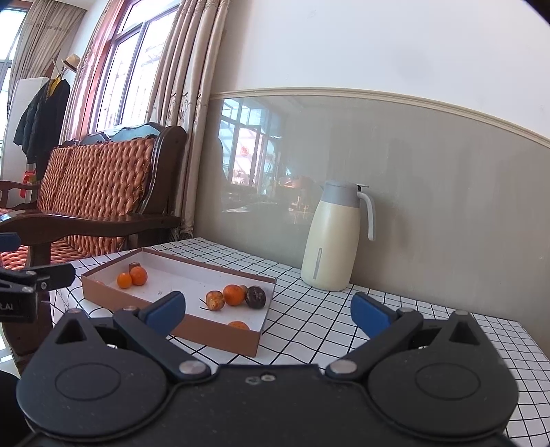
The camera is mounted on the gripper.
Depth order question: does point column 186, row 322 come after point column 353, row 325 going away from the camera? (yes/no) no
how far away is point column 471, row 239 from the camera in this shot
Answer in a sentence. From the lens, point column 471, row 239 is about 549 millimetres away.
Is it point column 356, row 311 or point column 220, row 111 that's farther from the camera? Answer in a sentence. Of the pair point column 356, row 311 and point column 220, row 111, the one farther out is point column 220, row 111.
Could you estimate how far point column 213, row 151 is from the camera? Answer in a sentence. From the lens, point column 213, row 151 is about 911 millimetres away.
